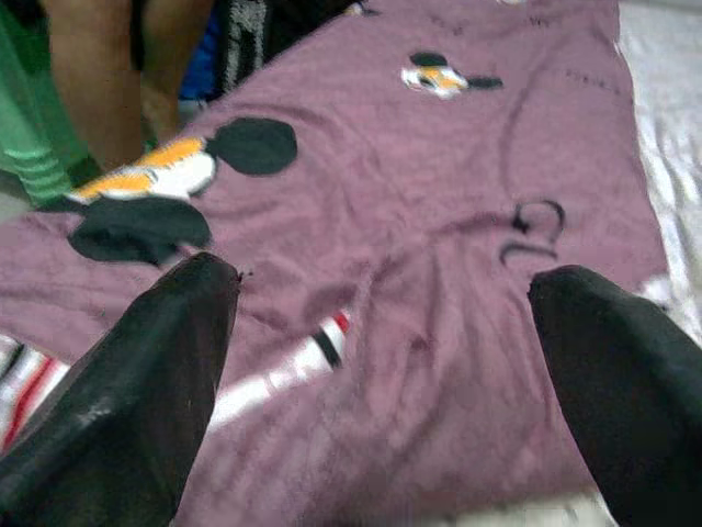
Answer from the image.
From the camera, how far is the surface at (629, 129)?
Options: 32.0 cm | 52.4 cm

52.4 cm

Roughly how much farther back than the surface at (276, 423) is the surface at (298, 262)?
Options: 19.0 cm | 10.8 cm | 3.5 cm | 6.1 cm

10.8 cm

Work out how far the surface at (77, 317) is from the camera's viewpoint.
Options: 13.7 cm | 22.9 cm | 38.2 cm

22.9 cm

